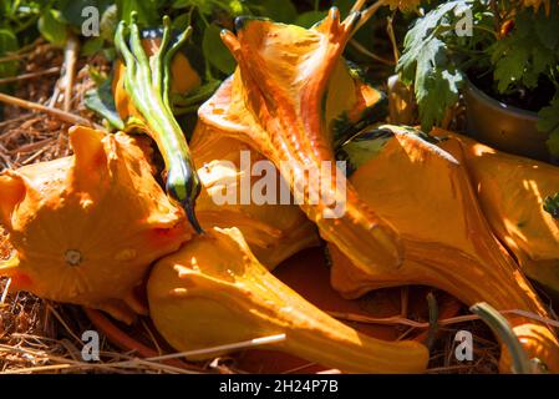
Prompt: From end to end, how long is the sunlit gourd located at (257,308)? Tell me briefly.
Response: About 16.3 cm.

